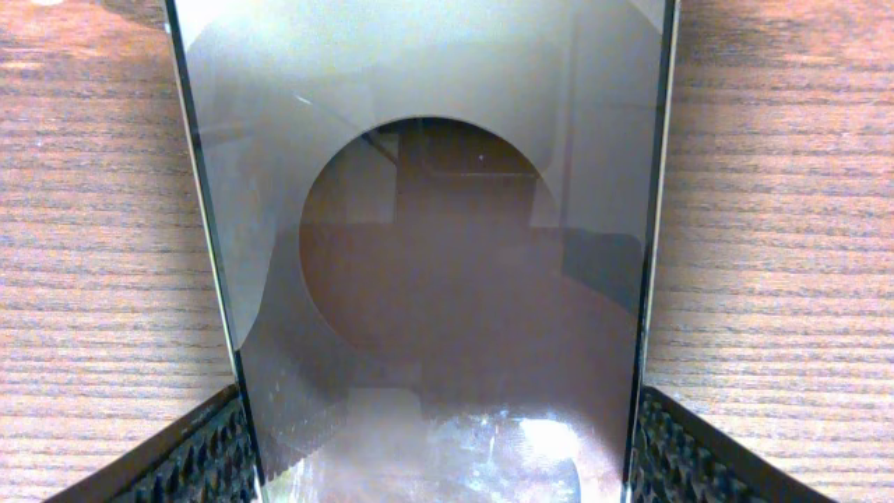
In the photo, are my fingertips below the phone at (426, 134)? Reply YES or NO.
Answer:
YES.
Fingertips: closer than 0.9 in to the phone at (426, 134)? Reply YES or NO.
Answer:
NO.
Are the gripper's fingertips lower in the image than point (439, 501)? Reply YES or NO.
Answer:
NO.
